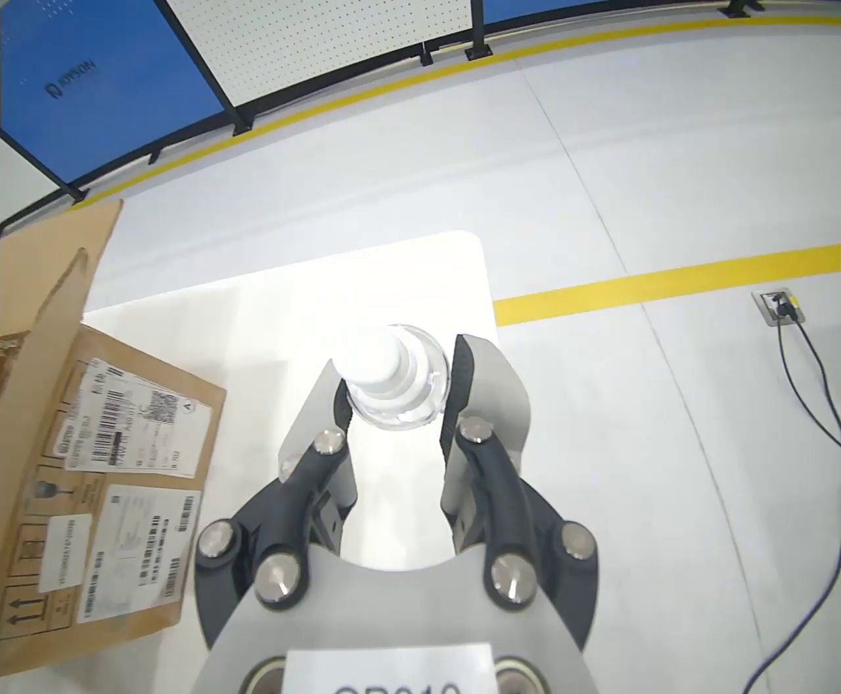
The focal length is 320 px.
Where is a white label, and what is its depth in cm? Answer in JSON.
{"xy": [144, 531], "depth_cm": 26.1}
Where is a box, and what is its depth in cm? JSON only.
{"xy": [106, 432], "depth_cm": 23.6}
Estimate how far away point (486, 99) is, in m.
1.538
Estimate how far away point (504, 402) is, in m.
0.098
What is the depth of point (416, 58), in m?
1.777
